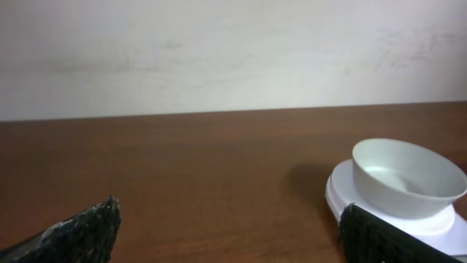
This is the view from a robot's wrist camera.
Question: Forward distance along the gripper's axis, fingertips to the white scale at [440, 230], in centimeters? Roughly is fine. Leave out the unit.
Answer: 12

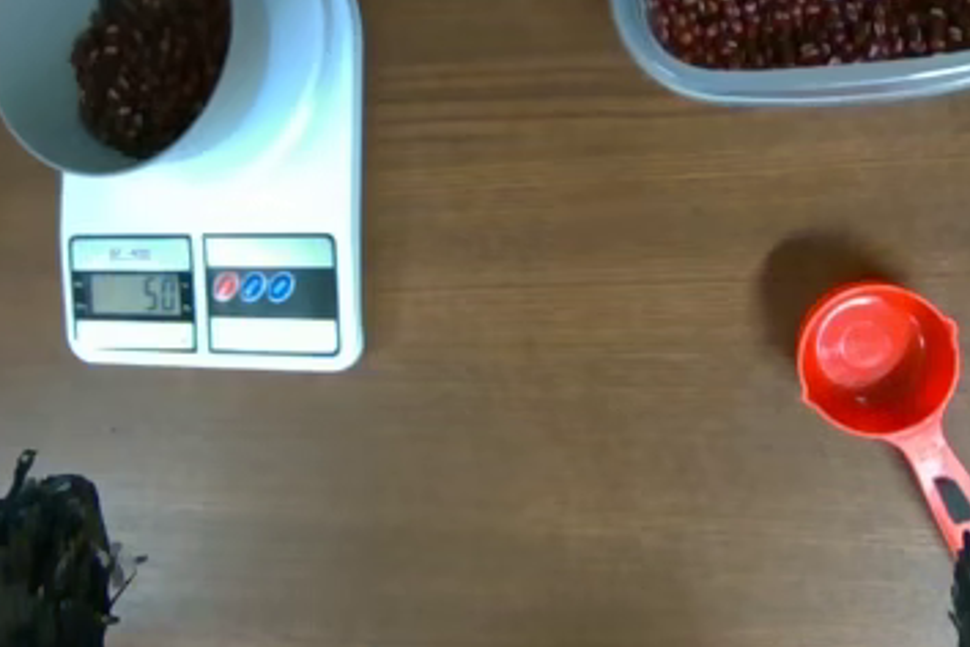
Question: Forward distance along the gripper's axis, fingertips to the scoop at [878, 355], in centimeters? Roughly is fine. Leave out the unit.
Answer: 23

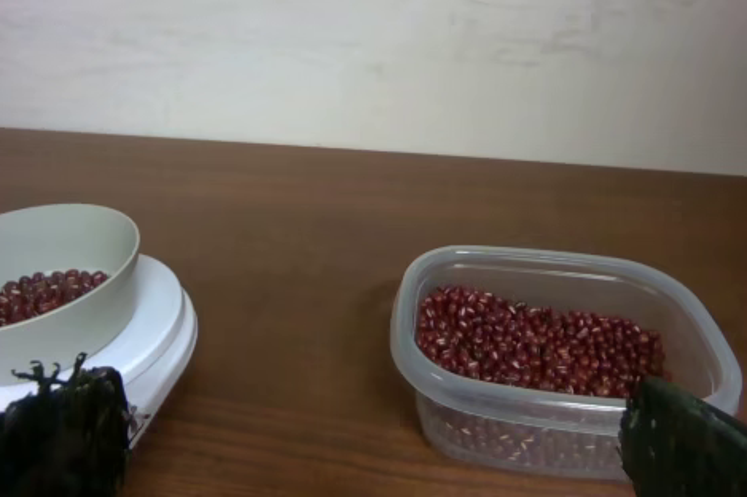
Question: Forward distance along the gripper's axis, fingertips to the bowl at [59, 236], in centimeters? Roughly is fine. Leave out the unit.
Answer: 22

